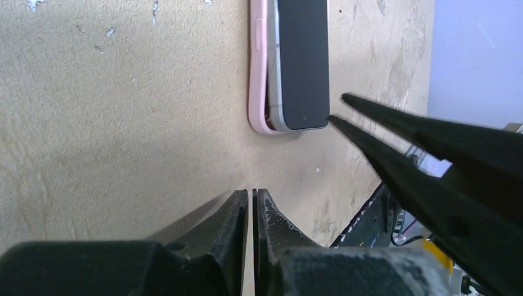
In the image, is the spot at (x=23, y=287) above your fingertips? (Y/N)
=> N
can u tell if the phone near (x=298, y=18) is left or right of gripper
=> right
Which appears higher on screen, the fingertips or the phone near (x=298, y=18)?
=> the phone near (x=298, y=18)
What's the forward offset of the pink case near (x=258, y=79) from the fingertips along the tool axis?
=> 0.050m
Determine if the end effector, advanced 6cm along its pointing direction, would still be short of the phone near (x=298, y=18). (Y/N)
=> Y
